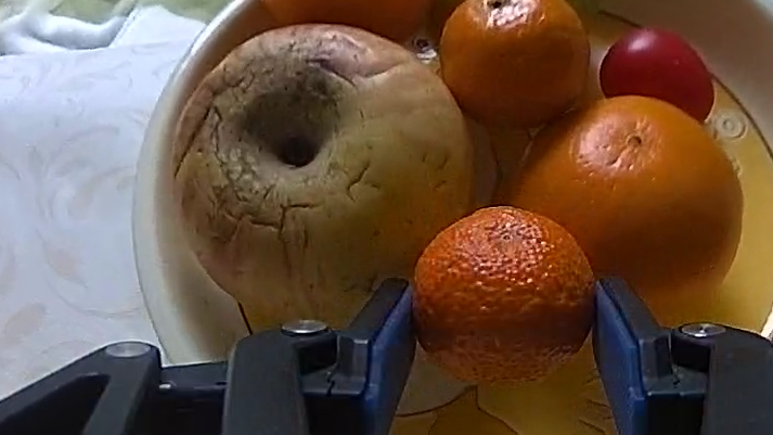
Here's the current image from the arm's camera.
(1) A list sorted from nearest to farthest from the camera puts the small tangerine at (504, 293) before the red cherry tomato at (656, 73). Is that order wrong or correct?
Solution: Correct.
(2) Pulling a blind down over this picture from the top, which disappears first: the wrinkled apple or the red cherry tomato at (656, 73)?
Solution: The red cherry tomato.
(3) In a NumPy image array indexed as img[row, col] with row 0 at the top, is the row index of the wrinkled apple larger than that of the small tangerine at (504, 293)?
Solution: No.
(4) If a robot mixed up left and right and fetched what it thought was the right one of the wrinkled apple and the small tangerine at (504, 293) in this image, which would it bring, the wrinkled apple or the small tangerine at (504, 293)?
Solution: The wrinkled apple.
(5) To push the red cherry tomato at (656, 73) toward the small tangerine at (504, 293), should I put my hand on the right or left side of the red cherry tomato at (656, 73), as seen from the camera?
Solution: Right.
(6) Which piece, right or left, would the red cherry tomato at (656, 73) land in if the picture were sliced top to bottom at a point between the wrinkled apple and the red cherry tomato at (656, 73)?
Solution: Right.
